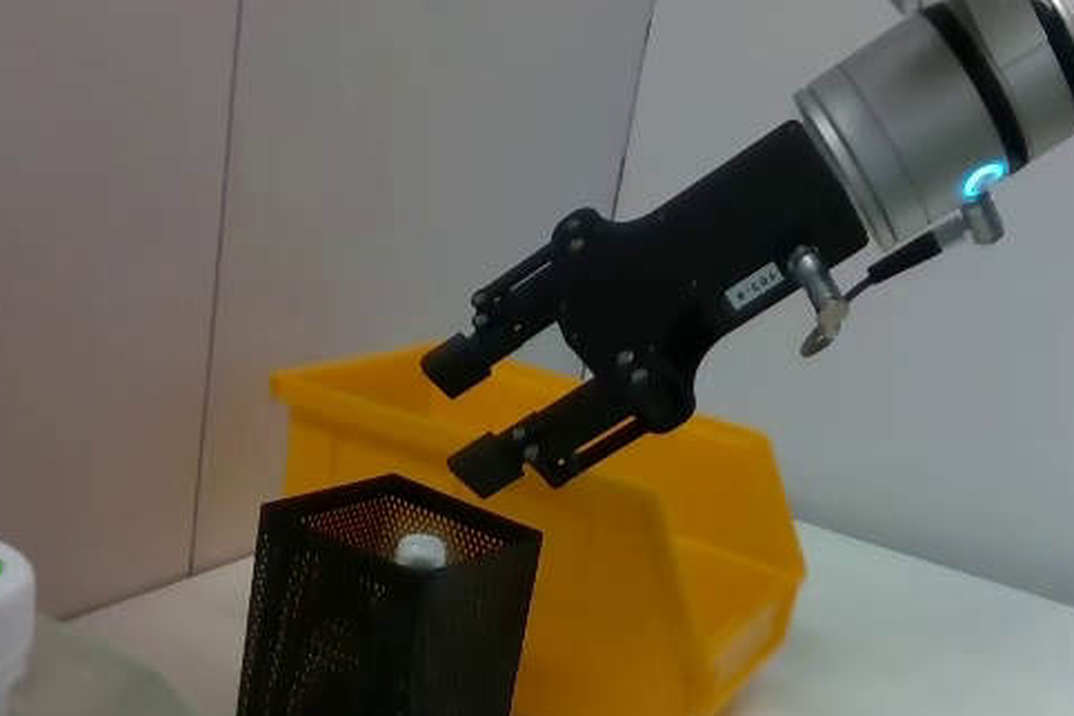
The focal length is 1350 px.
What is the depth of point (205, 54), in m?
0.564
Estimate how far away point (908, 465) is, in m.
0.932
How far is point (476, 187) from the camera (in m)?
0.790
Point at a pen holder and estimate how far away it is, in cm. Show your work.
Location: (388, 661)
Edge pixels: (246, 644), (512, 695)
Size in pixels = sqrt((512 - 246)^2 + (695 - 644)^2) = 271 px
Real size ≈ 9.7 cm
Depth = focal length * real size / size in pixels = 1350 * 9.7 / 271 = 48.3 cm
